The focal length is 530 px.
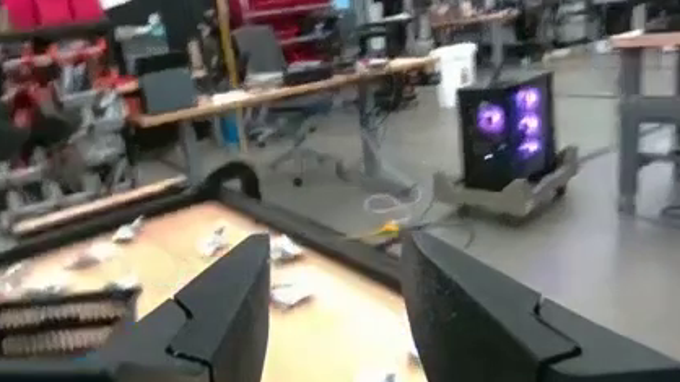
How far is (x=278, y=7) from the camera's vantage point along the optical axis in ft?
12.865

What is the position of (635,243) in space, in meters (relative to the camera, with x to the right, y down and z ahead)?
(1.127, 0.196, 2.165)

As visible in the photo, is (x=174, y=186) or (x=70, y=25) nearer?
(x=174, y=186)

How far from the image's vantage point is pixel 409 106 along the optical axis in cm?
504.3

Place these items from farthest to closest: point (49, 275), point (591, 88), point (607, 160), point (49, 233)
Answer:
point (591, 88), point (607, 160), point (49, 233), point (49, 275)

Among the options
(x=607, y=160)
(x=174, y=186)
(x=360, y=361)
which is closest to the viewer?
(x=360, y=361)

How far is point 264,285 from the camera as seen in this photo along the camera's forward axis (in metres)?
0.087

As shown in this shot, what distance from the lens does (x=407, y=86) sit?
15.568 feet

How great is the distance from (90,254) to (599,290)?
168.4 cm

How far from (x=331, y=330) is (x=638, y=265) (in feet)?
6.127

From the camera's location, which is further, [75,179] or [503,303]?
[75,179]

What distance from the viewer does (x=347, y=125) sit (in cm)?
450.3

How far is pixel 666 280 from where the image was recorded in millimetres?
1888

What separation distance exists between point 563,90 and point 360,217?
2761 mm

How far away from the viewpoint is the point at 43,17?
2115 millimetres

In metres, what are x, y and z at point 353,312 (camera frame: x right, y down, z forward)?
(0.010, 0.109, 0.485)

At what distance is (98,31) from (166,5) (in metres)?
2.130

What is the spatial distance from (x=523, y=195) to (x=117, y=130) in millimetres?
1847

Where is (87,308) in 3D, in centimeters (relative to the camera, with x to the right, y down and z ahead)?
(-23.2, 10.7, 46.3)

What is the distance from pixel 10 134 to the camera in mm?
489

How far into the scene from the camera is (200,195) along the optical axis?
91.5cm

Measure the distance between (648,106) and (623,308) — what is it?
2.908ft

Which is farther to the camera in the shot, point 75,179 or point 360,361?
point 75,179
